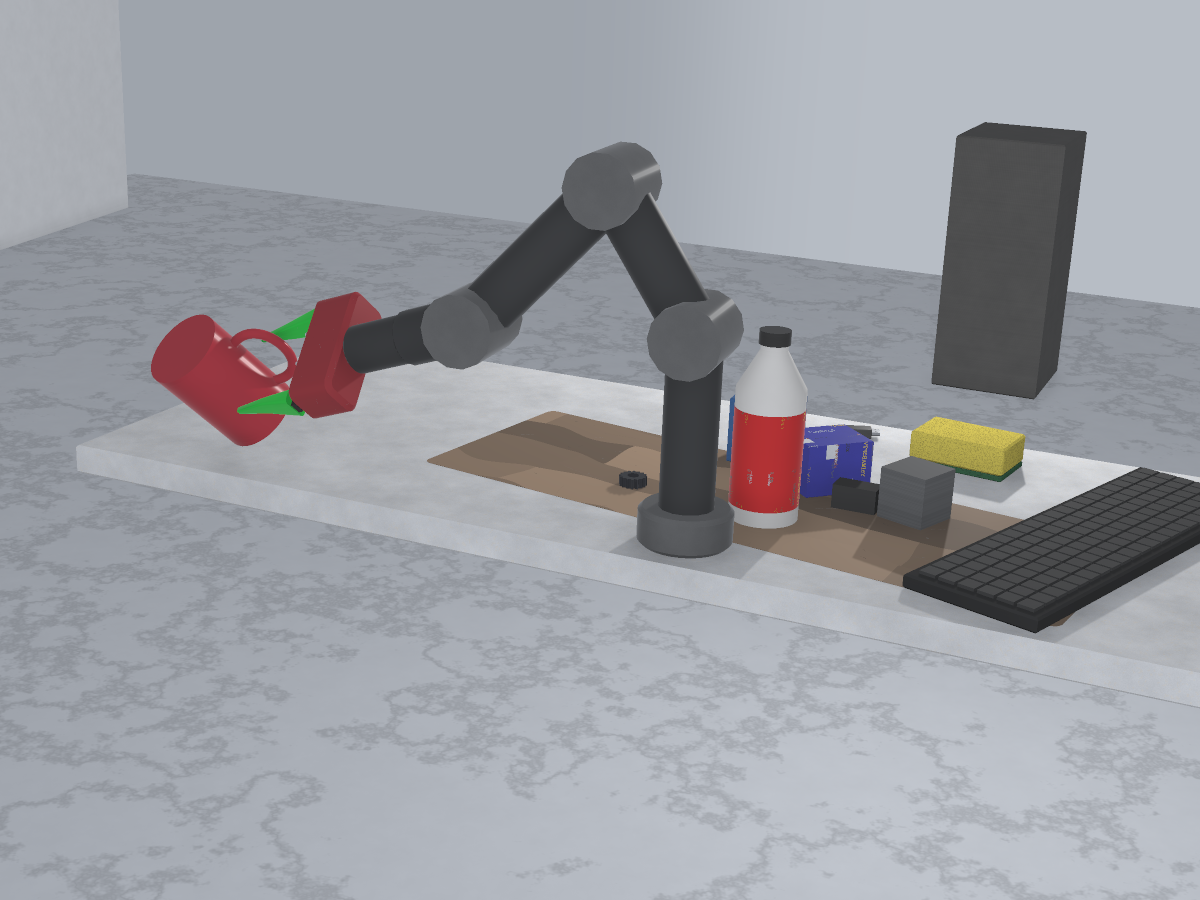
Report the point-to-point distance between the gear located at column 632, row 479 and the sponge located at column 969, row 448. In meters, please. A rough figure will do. 0.4 metres
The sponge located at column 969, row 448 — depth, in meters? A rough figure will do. 1.8 metres
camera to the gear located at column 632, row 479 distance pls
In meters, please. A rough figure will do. 1.7 metres
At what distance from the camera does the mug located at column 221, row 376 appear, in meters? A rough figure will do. 1.7 metres
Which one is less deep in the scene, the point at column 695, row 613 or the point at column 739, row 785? The point at column 739, row 785
